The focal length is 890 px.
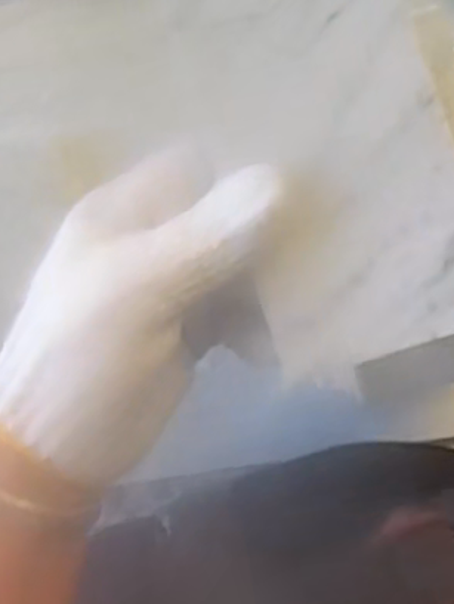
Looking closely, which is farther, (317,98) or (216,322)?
(216,322)

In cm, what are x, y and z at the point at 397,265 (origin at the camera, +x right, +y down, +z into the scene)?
(5.6, -1.3, 30.3)

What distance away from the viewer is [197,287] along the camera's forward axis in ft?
0.945

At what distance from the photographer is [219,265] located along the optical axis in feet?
0.947

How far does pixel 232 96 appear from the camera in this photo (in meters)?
0.300

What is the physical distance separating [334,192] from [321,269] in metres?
0.026

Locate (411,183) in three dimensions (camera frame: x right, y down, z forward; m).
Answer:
(0.061, -0.039, 0.299)

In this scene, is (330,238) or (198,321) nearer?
(330,238)

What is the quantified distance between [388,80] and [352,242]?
0.055 metres

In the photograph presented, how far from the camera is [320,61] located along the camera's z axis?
295 millimetres

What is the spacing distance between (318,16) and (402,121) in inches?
1.75

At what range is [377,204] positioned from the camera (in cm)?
30.1

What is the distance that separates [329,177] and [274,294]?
4.3 cm

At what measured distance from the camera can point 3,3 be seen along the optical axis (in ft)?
1.606

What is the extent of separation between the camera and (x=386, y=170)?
0.299 m

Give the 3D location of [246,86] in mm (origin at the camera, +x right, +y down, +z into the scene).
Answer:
(7, -73, 299)

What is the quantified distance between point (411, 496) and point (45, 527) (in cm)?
14.5

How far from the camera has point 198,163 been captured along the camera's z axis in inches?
11.94

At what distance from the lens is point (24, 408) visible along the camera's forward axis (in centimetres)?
29.3

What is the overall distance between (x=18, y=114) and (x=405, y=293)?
27.8 centimetres
